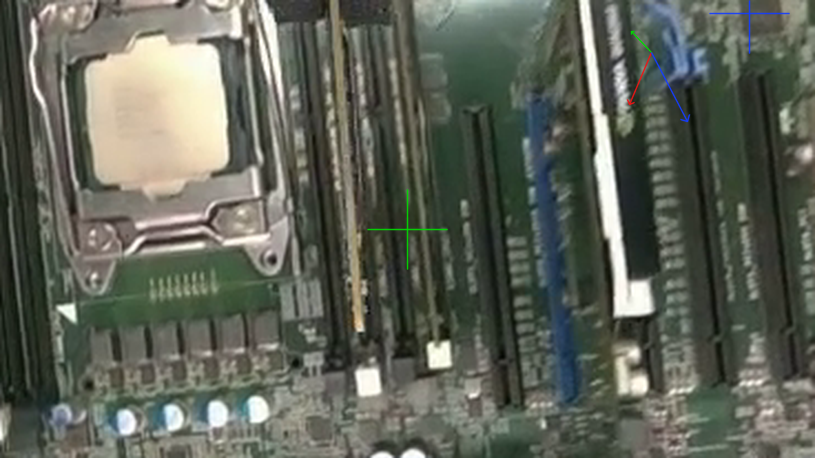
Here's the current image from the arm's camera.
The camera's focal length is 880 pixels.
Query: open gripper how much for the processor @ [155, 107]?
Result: Approx. 4.5 cm.
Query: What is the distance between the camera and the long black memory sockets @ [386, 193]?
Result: Approx. 26.7 cm.
